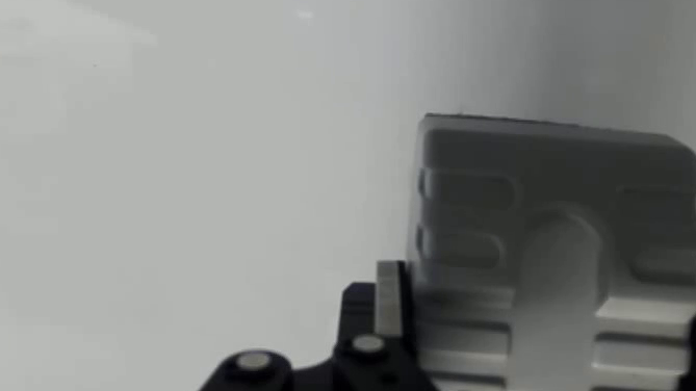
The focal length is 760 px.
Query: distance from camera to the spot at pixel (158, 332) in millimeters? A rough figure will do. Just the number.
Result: 323
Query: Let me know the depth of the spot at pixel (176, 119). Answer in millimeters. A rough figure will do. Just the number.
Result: 305
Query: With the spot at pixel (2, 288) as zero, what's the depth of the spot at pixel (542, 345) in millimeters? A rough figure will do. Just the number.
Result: -174
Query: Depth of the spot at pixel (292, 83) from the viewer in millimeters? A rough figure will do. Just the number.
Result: 300
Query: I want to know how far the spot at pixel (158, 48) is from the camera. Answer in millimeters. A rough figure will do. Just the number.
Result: 300
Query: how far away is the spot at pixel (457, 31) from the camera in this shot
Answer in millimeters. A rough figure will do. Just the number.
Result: 292
